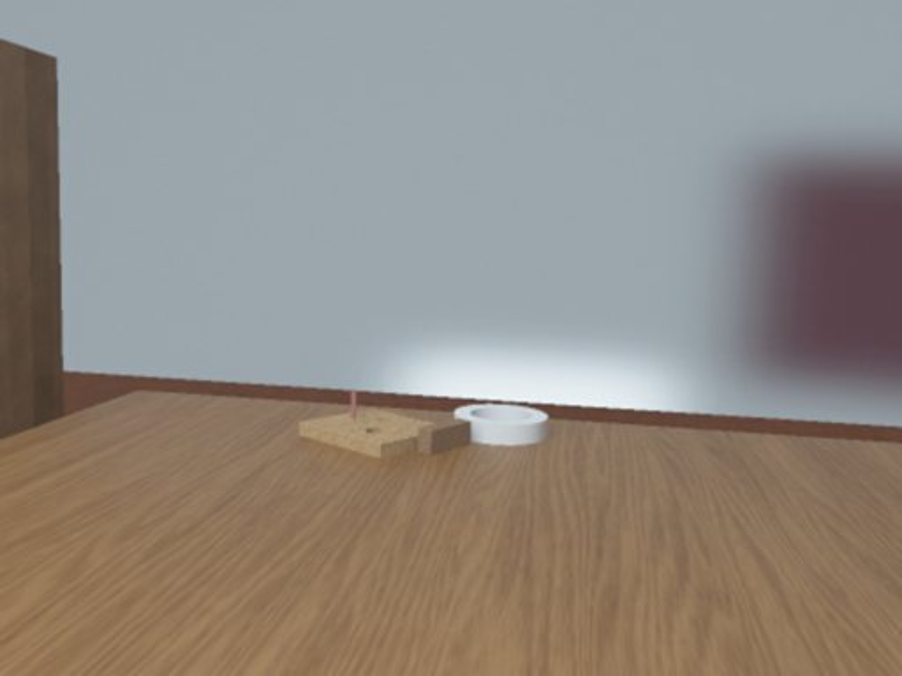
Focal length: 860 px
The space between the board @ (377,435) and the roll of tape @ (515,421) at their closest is 18 mm.
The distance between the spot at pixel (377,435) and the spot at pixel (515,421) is 168 mm.
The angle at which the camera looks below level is 7°.
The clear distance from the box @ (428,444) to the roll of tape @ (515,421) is 16 mm.
